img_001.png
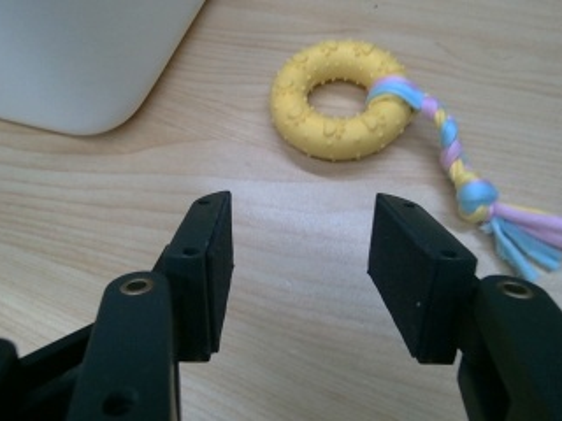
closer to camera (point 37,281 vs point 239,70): point 37,281
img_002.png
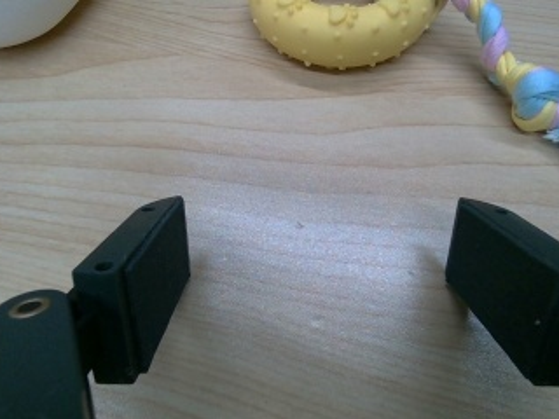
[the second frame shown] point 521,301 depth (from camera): 7 cm
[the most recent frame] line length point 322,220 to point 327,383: 4 cm
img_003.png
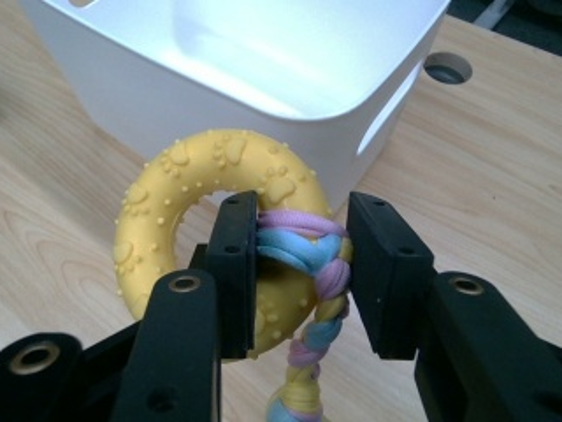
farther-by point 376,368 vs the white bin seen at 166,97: 5 cm
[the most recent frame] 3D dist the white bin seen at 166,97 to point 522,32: 175 cm
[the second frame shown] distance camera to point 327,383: 9 cm
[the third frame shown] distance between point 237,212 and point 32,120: 36 cm
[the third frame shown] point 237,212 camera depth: 9 cm
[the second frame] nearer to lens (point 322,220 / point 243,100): point 322,220
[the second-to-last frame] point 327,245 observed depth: 11 cm
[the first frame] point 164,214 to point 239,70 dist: 10 cm
